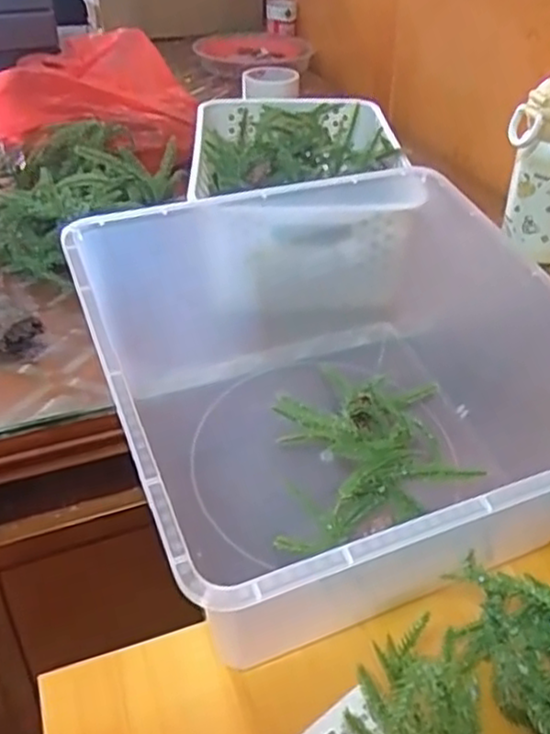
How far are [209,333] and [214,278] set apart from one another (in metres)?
0.062

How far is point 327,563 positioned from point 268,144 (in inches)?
20.60

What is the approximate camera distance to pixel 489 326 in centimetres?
59.4

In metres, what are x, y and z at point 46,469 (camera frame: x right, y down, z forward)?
(-0.184, 0.083, 0.601)

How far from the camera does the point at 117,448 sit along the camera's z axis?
24.05 inches

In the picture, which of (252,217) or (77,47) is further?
(77,47)

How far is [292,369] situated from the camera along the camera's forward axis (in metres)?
0.611

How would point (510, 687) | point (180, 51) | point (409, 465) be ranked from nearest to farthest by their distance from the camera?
point (510, 687), point (409, 465), point (180, 51)

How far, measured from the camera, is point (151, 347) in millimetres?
625

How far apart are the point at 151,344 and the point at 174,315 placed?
3.5 centimetres

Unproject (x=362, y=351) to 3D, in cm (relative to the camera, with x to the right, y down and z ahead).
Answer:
(7.8, -1.4, 64.3)

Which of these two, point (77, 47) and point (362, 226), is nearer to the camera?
point (362, 226)

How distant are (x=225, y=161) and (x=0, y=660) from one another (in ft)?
1.791

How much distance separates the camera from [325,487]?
1.751 ft

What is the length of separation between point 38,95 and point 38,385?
519 millimetres

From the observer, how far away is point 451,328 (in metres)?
0.621

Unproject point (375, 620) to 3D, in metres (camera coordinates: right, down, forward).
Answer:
(0.062, 0.156, 0.453)

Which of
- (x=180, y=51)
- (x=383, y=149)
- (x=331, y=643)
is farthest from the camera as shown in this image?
(x=180, y=51)

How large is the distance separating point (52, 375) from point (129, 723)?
11.41 inches

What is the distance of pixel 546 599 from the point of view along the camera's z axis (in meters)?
0.384

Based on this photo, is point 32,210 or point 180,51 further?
point 180,51

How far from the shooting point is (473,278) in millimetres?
603

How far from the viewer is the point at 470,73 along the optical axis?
1.217 m
